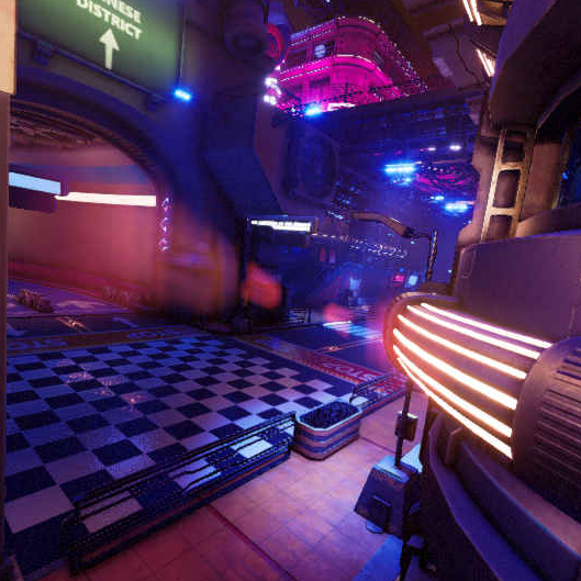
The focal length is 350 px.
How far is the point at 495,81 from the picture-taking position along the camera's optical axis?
368 centimetres

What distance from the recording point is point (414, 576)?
484 centimetres

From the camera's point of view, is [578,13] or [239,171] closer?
[578,13]

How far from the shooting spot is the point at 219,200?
80.5 ft

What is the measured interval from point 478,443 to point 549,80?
3.33m

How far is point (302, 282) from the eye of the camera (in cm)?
4118

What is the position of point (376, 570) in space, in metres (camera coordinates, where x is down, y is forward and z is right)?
(4.71, 5.63, 1.44)

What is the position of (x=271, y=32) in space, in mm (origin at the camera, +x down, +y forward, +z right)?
(-31046, 44037, -2138)

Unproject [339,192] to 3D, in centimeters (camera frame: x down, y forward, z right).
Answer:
(-832, 3044, 431)

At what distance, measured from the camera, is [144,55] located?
19113 millimetres

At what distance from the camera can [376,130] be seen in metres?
33.2

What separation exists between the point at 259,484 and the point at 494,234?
6766mm

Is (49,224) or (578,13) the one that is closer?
(578,13)

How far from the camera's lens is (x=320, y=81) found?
5123 centimetres

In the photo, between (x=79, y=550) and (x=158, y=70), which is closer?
(x=79, y=550)

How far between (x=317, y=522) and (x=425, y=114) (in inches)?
1230

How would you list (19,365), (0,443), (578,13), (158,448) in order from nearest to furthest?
1. (578,13)
2. (0,443)
3. (158,448)
4. (19,365)

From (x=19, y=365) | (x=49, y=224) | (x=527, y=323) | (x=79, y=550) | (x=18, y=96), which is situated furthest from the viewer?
(x=49, y=224)

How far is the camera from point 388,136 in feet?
107

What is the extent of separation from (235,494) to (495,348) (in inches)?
272

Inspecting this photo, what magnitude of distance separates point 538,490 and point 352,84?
52.7 meters

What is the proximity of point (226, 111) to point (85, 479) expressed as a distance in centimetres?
1992

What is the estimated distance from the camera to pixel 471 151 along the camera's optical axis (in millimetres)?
27473
